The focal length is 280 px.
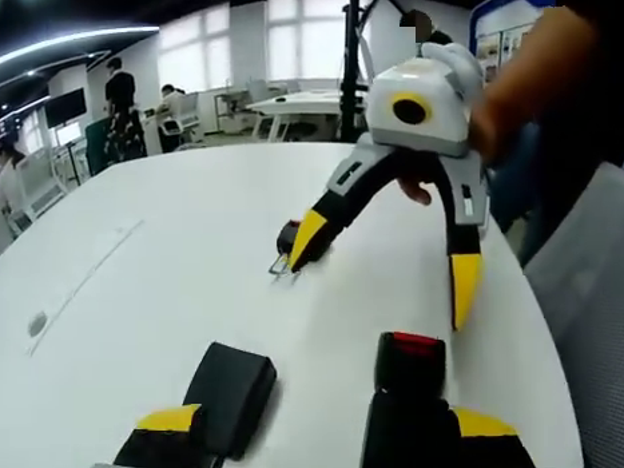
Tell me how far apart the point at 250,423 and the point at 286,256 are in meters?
0.19

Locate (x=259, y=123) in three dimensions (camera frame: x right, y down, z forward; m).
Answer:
(-0.453, -0.971, 2.316)

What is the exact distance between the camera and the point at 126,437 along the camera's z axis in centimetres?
13.8

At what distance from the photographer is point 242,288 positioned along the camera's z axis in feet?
0.91

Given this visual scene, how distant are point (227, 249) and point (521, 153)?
901 millimetres

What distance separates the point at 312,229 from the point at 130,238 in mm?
333

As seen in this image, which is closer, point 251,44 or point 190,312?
point 190,312

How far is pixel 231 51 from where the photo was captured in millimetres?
3469

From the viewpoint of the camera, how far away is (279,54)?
3425mm

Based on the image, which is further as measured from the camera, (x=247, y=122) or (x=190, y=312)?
(x=247, y=122)

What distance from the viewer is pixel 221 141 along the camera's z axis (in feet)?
11.94

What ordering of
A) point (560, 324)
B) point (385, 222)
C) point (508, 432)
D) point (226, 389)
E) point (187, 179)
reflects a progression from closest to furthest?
point (508, 432) < point (226, 389) < point (560, 324) < point (385, 222) < point (187, 179)

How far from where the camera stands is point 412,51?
2.93 m

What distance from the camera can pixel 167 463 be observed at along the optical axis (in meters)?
0.05

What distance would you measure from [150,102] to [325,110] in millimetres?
3857

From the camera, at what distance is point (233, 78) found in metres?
3.66

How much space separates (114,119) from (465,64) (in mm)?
3015

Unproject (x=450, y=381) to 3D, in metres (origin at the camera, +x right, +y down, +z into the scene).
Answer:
(0.106, 0.109, 0.175)

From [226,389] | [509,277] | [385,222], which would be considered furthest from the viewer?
[385,222]

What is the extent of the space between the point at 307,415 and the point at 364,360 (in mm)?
62

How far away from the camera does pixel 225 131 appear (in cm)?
401.0

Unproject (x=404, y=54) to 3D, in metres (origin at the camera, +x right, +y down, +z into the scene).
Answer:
(1.121, -2.365, 2.980)

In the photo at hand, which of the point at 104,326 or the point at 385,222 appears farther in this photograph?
the point at 385,222
